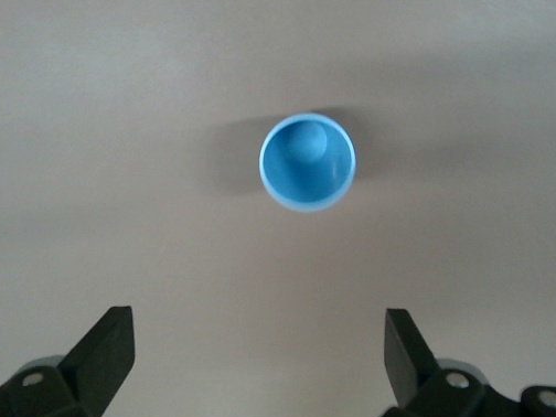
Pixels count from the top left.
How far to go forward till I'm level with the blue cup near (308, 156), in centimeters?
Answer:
approx. 29.0 centimeters
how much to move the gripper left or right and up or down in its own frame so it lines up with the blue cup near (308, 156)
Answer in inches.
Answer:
1.3 inches to the right, then 2.1 inches up
